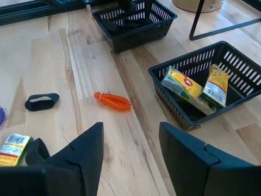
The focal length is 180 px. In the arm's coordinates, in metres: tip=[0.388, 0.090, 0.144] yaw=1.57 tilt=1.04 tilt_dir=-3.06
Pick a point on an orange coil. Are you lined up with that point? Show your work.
Orange coil: pixel (112, 100)
Spot straight below the gripper: (141, 186)
Error right in the picture ≈ -0.040 m
Error up in the picture ≈ 0.130 m
Picture right, in the arm's axes = (cos(yaw), sin(yaw)) = (cos(1.57), sin(1.57)) = (0.001, 1.000)
Picture up, in the arm's axes = (-sin(yaw), cos(yaw)) = (-1.000, 0.001)
Move = error right × picture right + error up × picture up = -0.040 × (0.001, 1.000) + 0.130 × (-1.000, 0.001) = (-0.130, -0.040) m
Goal = tip + move = (0.388, 0.090) + (-0.130, -0.040) = (0.258, 0.050) m
Length of the move = √((-0.130)² + (-0.040)²) = 0.136 m
Lined up (within 0.02 m)? 0.136 ≥ 0.02, so no
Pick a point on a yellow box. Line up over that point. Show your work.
Yellow box: pixel (12, 148)
Spot straight below the gripper: (141, 186)
Error right in the picture ≈ -0.182 m
Error up in the picture ≈ 0.047 m
Picture right, in the arm's axes = (cos(yaw), sin(yaw)) = (cos(1.57), sin(1.57)) = (0.001, 1.000)
Picture up, in the arm's axes = (-sin(yaw), cos(yaw)) = (-1.000, 0.001)
Move = error right × picture right + error up × picture up = -0.182 × (0.001, 1.000) + 0.047 × (-1.000, 0.001) = (-0.047, -0.182) m
Goal = tip + move = (0.388, 0.090) + (-0.047, -0.182) = (0.341, -0.092) m
Length of the move = √((-0.047)² + (-0.182)²) = 0.188 m
Lined up to begin with (within 0.02 m)? 0.188 ≥ 0.02, so no
